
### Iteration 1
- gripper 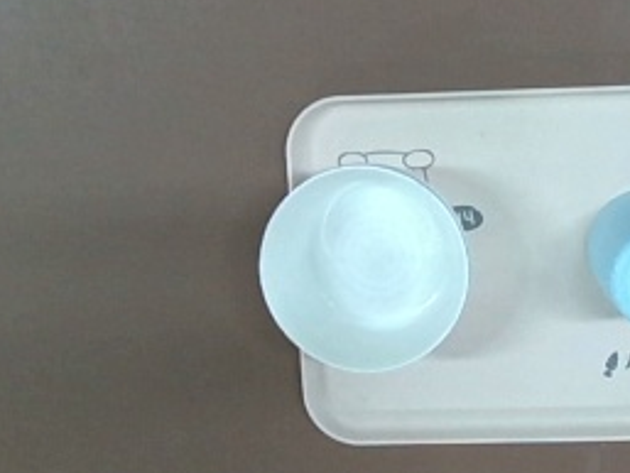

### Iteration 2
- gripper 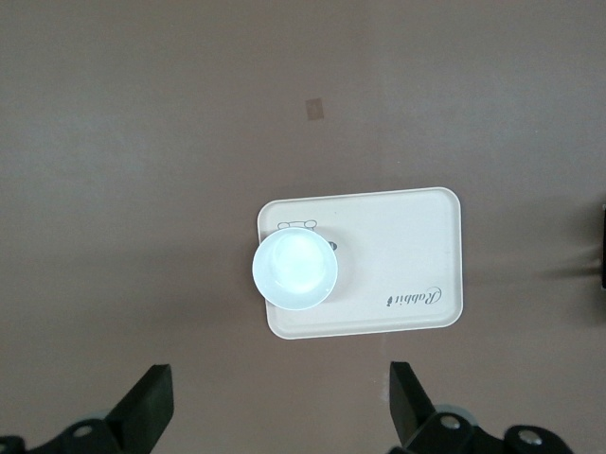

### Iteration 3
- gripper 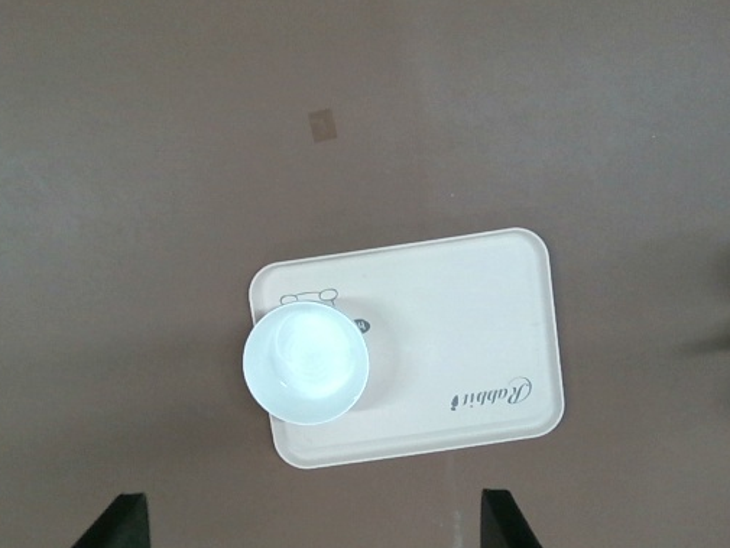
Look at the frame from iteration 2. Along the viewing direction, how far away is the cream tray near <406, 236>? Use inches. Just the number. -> 22.1
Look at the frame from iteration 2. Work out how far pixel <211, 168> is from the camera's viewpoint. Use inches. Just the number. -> 21.7
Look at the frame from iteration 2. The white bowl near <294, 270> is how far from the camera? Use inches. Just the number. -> 21.7
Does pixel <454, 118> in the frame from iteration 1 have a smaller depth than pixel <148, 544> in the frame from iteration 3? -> No.
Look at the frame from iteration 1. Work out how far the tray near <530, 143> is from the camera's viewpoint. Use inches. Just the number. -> 22.0
